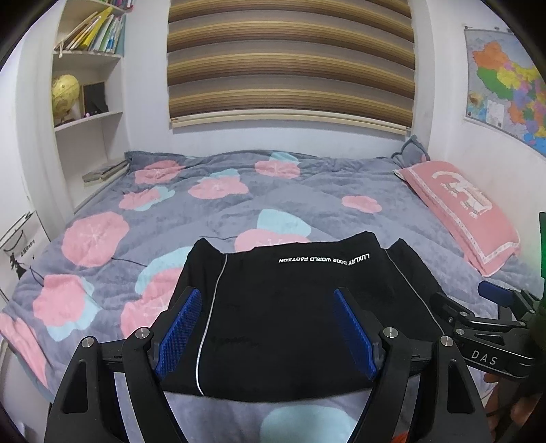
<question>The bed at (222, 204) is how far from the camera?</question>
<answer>The bed at (222, 204) has a depth from the camera of 68.3 cm.</answer>
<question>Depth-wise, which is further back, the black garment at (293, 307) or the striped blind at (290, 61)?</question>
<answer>Out of the black garment at (293, 307) and the striped blind at (290, 61), the one further from the camera is the striped blind.</answer>
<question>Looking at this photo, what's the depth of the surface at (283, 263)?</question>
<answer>The surface at (283, 263) sits 35.7 cm from the camera.</answer>
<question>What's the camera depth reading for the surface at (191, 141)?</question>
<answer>The scene depth at the surface at (191, 141) is 100.8 cm.</answer>
